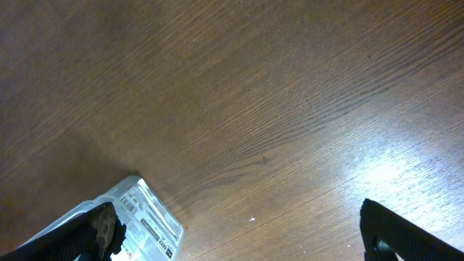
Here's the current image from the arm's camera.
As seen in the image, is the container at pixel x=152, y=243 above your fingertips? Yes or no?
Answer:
no
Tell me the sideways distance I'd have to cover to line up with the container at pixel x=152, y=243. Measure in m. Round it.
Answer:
left: 0.08
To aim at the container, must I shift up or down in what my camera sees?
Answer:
down
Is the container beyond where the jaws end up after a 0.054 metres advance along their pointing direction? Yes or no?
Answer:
yes
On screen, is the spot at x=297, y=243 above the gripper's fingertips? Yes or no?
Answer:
no
